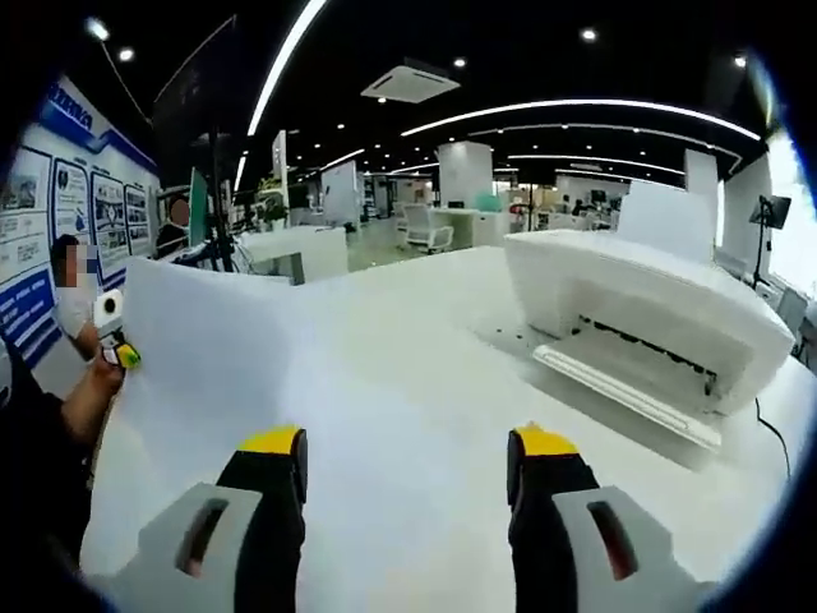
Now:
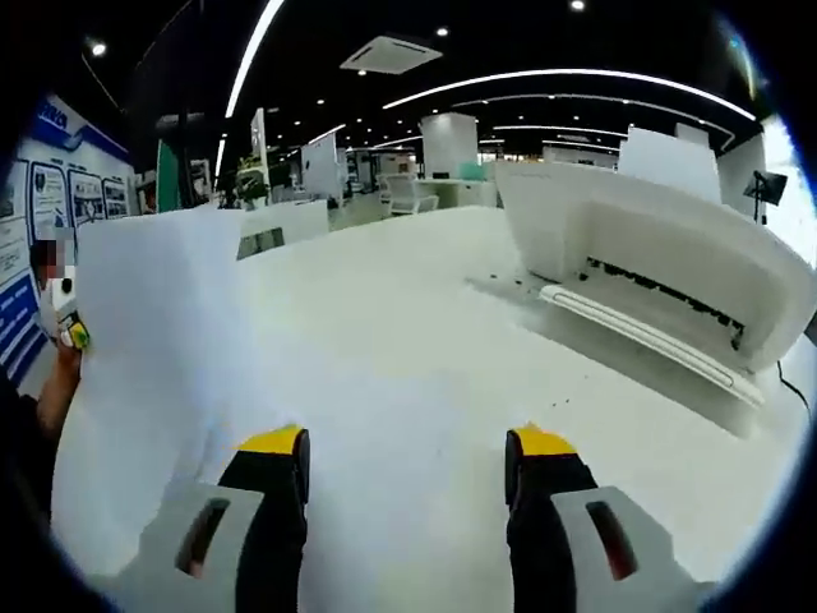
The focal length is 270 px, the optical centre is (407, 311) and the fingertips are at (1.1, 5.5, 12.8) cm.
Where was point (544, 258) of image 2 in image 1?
[542, 313]
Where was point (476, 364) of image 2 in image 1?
[479, 410]
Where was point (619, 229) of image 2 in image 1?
[606, 295]
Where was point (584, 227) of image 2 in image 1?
[576, 292]
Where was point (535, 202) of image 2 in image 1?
[534, 269]
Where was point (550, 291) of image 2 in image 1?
[542, 352]
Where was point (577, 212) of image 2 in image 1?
[570, 282]
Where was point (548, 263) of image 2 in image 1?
[546, 318]
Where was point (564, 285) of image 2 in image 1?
[557, 343]
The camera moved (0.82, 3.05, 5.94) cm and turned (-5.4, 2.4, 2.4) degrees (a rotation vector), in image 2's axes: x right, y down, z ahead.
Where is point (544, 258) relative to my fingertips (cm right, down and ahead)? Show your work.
Same point in image 1: (542, 313)
Lens distortion: too large to triangulate
Depth by eye ~ 29.2 cm
Right of the camera ~ 16.6 cm
Down from the camera ~ -6.4 cm
Offset = (right, down, depth) - fingertips = (16.6, -6.4, 29.2) - (1.1, 5.5, 12.8) = (15.5, -11.9, 16.4) cm
If I closed now, would that point be between the fingertips? no
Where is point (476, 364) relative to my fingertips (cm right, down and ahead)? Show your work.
Same point in image 1: (479, 410)
Lens distortion: too large to triangulate
Depth by eye ~ 19.2 cm
Right of the camera ~ 5.1 cm
Down from the camera ~ 4.0 cm
Offset = (right, down, depth) - fingertips = (5.1, 4.0, 19.2) - (1.1, 5.5, 12.8) = (4.0, -1.5, 6.4) cm
If I closed now, would that point be between the fingertips? no
